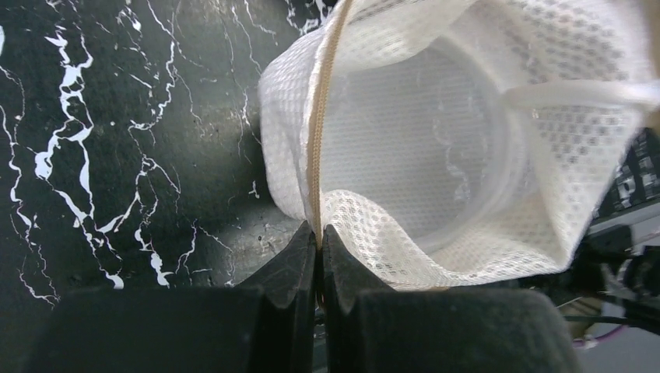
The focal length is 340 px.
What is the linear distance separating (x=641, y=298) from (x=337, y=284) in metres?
0.418

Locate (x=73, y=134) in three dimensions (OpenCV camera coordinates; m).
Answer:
(-0.194, -0.043, 0.258)

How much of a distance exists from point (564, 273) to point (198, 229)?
1.425ft

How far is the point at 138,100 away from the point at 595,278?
51.7cm

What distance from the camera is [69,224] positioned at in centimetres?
26.0

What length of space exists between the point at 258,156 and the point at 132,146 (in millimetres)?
102

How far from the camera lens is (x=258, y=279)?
0.086m

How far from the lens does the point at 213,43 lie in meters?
0.287

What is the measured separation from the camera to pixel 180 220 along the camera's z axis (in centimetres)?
28.4

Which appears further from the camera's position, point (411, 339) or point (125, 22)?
point (125, 22)

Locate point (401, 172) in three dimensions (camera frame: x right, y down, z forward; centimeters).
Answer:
(5.5, -1.2, 23.6)

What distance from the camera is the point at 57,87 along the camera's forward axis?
254 mm

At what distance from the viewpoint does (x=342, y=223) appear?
15.2 centimetres

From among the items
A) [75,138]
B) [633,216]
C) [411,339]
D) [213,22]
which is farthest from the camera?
[633,216]

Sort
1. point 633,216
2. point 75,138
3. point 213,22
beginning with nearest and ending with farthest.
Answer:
point 75,138
point 213,22
point 633,216

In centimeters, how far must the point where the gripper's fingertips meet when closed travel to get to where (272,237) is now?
16.8

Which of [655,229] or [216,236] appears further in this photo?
[655,229]

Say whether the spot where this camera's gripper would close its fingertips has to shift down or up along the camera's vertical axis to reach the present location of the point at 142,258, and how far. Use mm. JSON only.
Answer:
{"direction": "down", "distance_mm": 39}

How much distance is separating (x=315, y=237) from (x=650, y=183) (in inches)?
22.94

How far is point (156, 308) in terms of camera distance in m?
0.032

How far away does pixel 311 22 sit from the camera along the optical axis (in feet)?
1.024

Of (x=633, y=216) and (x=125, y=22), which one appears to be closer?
(x=125, y=22)

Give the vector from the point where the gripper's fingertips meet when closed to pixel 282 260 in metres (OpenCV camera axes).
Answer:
(-0.010, 0.003, -0.052)

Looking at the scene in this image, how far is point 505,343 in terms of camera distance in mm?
30

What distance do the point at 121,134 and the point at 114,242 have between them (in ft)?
0.287

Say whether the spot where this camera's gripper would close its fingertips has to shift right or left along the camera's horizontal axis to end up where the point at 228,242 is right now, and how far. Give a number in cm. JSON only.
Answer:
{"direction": "left", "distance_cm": 8.2}

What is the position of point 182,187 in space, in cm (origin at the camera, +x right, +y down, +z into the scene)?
(-12.0, -0.2, 28.4)
